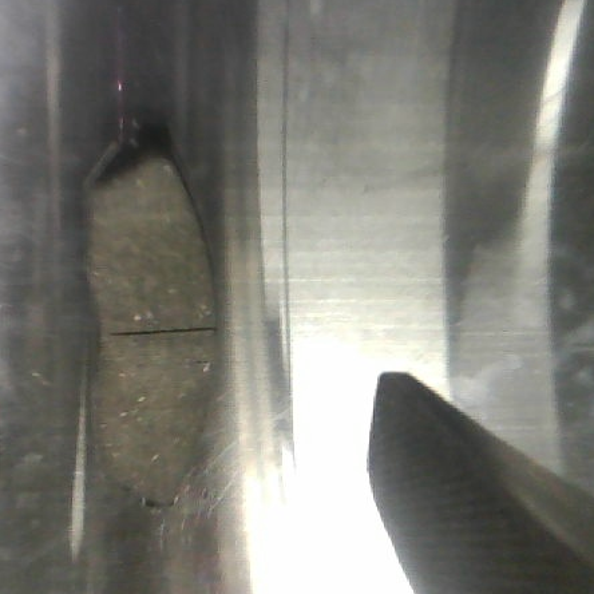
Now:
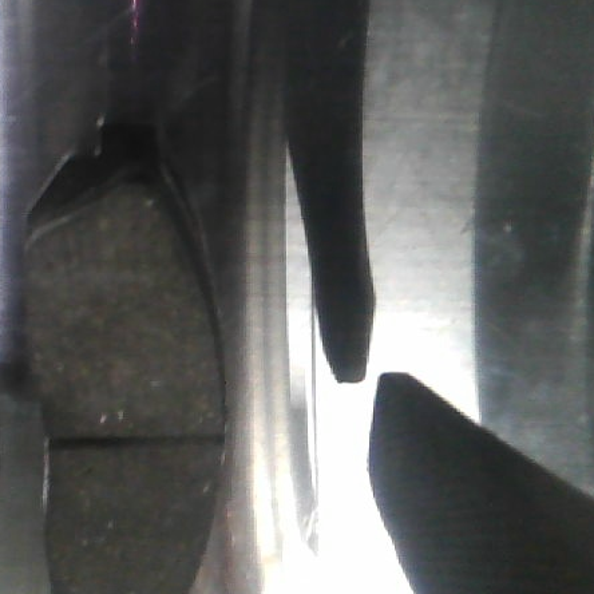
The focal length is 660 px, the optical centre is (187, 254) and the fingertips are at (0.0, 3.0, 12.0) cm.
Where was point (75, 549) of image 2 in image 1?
[116, 420]
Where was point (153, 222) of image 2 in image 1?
[169, 180]
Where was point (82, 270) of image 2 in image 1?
[126, 213]
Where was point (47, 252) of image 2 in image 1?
[104, 201]
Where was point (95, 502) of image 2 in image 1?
[131, 382]
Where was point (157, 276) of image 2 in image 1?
[172, 216]
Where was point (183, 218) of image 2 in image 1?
[187, 183]
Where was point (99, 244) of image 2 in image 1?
[136, 195]
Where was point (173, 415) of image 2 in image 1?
[183, 313]
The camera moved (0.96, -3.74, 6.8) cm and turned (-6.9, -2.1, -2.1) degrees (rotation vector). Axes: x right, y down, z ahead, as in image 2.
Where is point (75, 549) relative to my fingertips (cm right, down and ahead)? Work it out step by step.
Match in image 1: (116, 420)
Lens distortion: small
Without the rotation = (116, 420) rotated by (6.9, 2.1, 2.1) degrees = (137, 335)
Shift in y = 335 − 549 = -214 px
Pixels from centre = 335 − 254 = 81 px
Depth = (focal length × move down − pixels from centre × move ahead) / shift = (660 × (-3.74) − 81 × 6.8) / (-214) = (-2468.4 − 550.8) / (-214) = -3019.2 / (-214) = 14.1 cm
Right of the camera = (x − centre x) × depth / focal length = (75 − 187) × 14.1 / 660 = -2.4 cm
Down from the camera = (y − centre y) × depth / focal length = (549 − 254) × 14.1 / 660 = 6.3 cm
From the fingertips = (right, down, depth) − fingertips = (-2.4, 6.3, 14.1) − (0.0, 3.0, 12.0) = (-2.4, 3.3, 2.1) cm
Would the fingertips close on that exact spot? no
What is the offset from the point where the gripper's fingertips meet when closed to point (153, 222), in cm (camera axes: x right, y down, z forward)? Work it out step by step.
Match in image 1: (169, 180)
Lens distortion: small
Without the rotation = (169, 180) rotated by (6.9, 2.1, 2.1) degrees = (197, 98)
Shift in y = 98 − 222 = -124 px
Pixels from centre = 98 − 254 = -156 px
Depth = (focal length × move down − pixels from centre × move ahead) / shift = (660 × (-3.74) − (-156) × 6.8) / (-124) = (-2468.4 − (-1060.8)) / (-124) = -1407.6 / (-124) = 11.4 cm
Right of the camera = (x − centre x) × depth / focal length = (153 − 187) × 11.4 / 660 = -0.6 cm
Down from the camera = (y − centre y) × depth / focal length = (222 − 254) × 11.4 / 660 = -0.6 cm
From the fingertips = (right, down, depth) − fingertips = (-0.6, -0.6, 11.4) − (0.0, 3.0, 12.0) = (-0.6, -3.6, -0.6) cm
Would the fingertips close on that exact spot? no
